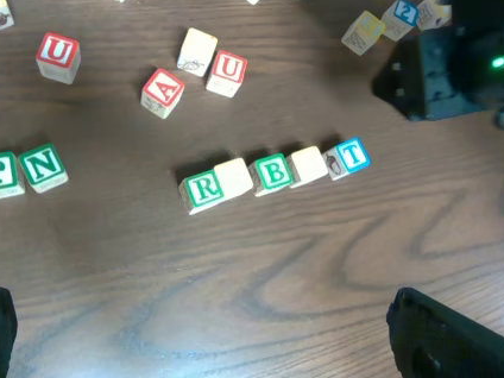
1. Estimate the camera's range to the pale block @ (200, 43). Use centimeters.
37.6 cm
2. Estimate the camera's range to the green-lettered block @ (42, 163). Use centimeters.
31.7 cm
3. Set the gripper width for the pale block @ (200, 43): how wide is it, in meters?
0.030 m
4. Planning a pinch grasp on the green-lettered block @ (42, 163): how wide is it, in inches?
1.2 in
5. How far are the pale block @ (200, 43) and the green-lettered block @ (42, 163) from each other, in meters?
0.186 m
